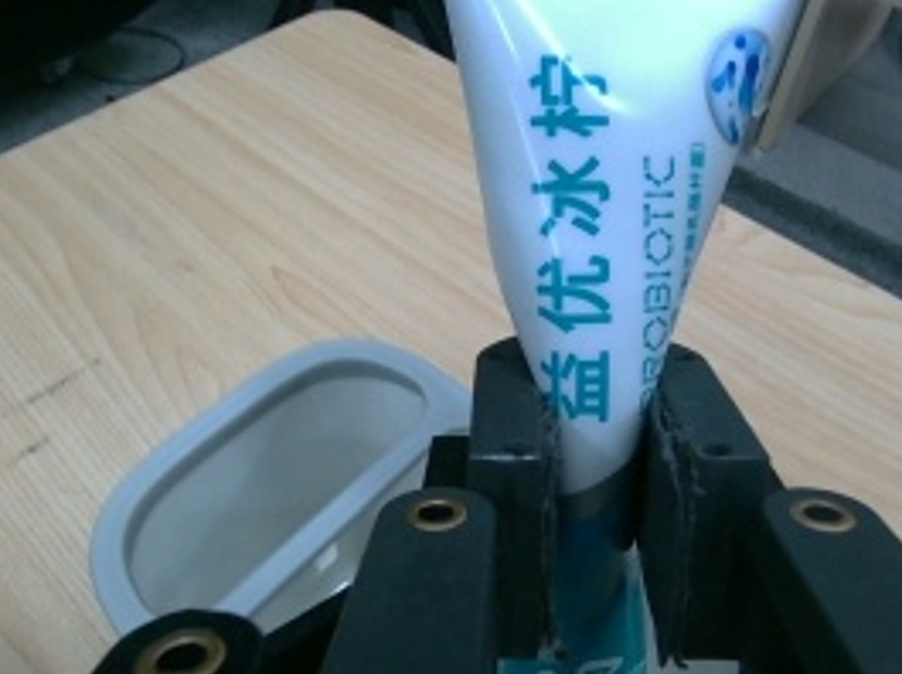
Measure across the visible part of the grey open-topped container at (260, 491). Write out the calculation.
Actual size ≈ 7.8 cm
Opposite edges: (109, 623), (444, 371)
Size in the image = sqrt((444 - 109)^2 + (623 - 371)^2) = 419 px
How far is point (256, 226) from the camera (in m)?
0.348
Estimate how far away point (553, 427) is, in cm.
8.8
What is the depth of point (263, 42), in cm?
44.7
